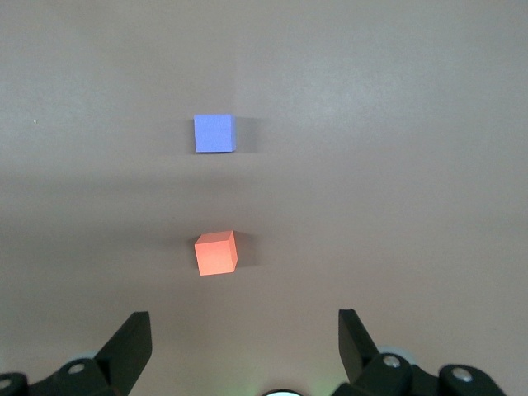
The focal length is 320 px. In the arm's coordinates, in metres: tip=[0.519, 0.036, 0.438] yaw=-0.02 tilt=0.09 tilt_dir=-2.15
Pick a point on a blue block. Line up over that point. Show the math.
Blue block: at (215, 129)
Going straight down, the gripper lands at: (269, 185)
Error right in the image: about -0.085 m
Error up in the image: about 0.101 m
Image right, in the arm's axes = (cos(yaw), sin(yaw)) = (cos(-0.02), sin(-0.02)) = (1.000, -0.020)
Image up, in the arm's axes = (-sin(yaw), cos(yaw)) = (0.020, 1.000)
Move = error right * image right + error up * image up = -0.085 * (1.000, -0.020) + 0.101 * (0.020, 1.000) = (-0.083, 0.103) m
Goal = tip + move = (0.519, 0.036) + (-0.083, 0.103) = (0.436, 0.139) m
Length of the move = sqrt((-0.083)^2 + 0.103^2) = 0.132 m
Already lined up (within 0.02 m)? 0.132 >= 0.02, so no
